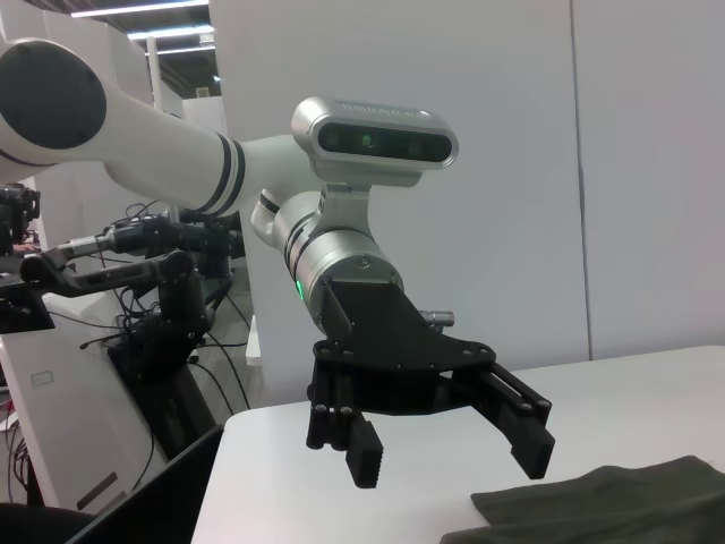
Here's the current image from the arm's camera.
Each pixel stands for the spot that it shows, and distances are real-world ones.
distance between the spot at pixel 670,135 and the spot at pixel 466,365: 22.6 inches
Distance (the spot at pixel 242,82, the spot at pixel 586,365): 19.6 inches
the spot at pixel 242,82 depth value: 29.3 inches
the spot at pixel 510,414 / the spot at pixel 520,280 distance: 19.7 inches
the spot at pixel 586,365 depth value: 31.3 inches
the spot at pixel 288,419 depth: 29.2 inches
the spot at pixel 510,414 depth (from camera): 13.4 inches
camera range to the spot at pixel 520,280: 32.5 inches
